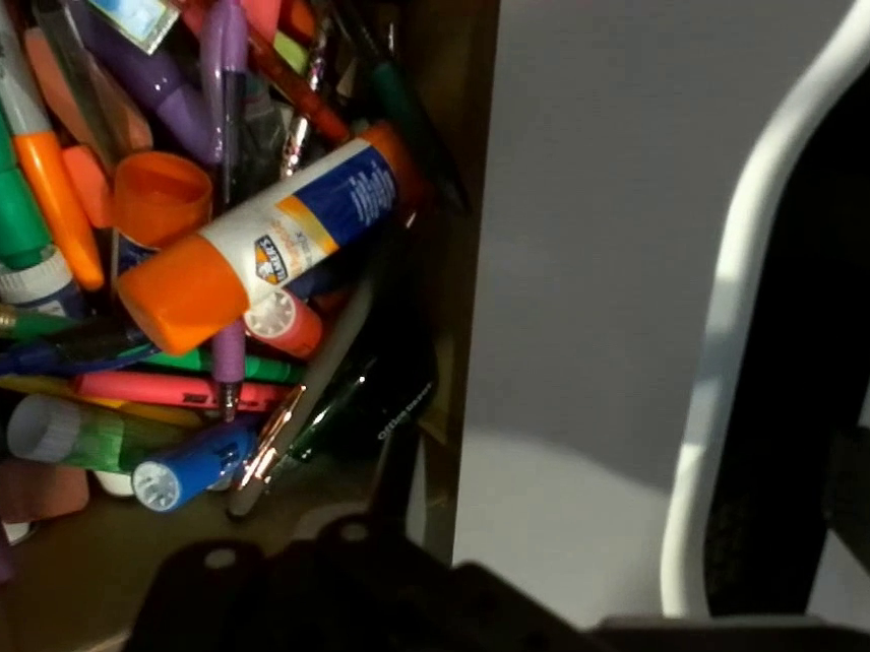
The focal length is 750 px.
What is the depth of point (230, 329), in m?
0.245
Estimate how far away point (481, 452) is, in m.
0.233
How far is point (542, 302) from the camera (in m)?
0.201
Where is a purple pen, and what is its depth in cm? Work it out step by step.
Location: (150, 77)
Endpoints: (129, 93), (170, 55)
Size in pixels = sqrt((170 - 129)^2 + (93 - 55)^2) = 56 px
Real size: about 1.7 cm
Depth = focal length * real size / size in pixels = 750 * 1.7 / 56 = 22.8 cm
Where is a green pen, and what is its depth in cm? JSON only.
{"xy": [6, 206], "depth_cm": 21.9}
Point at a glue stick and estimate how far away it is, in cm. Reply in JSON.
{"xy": [187, 292], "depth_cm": 20.8}
